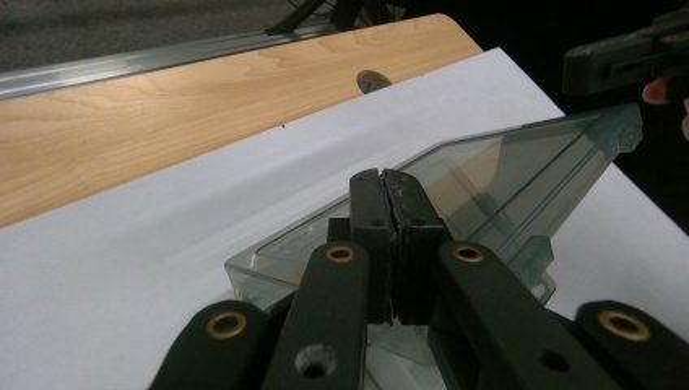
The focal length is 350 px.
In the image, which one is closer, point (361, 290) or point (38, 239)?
point (361, 290)

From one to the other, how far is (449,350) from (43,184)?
26.6 centimetres

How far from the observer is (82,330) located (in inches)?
7.08

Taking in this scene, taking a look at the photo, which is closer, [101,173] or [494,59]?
[101,173]

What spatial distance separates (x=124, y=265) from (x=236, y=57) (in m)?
0.224

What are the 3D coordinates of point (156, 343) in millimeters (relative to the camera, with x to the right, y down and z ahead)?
(-102, 80, 189)

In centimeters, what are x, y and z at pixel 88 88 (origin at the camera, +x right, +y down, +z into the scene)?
(-19.6, -8.2, 26.8)

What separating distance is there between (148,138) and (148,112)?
0.025 m

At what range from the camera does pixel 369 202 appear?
0.093 meters

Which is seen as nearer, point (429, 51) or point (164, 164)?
point (164, 164)

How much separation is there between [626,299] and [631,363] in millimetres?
394

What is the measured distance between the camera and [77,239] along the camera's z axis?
19.8 centimetres

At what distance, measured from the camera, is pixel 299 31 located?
1407 mm

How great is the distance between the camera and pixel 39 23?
1045 millimetres

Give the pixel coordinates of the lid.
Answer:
(502, 177)

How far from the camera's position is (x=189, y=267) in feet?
0.703

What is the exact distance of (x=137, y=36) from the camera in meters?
1.153

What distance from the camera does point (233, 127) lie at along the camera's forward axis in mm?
300
